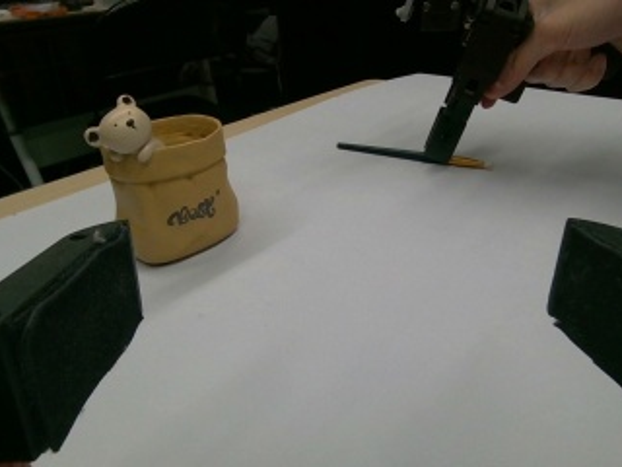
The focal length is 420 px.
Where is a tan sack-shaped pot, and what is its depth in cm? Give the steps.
Pixel: (175, 199)
Edges: (117, 202), (227, 174)
Apparent size = sqrt((227 - 117)^2 + (202 - 174)^2) = 114 px
Physical size: about 7.0 cm
Depth = focal length * physical size / apparent size = 420 * 7.0 / 114 = 25.8 cm
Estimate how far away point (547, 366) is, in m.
0.20
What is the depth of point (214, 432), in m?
0.18
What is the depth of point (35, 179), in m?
1.46
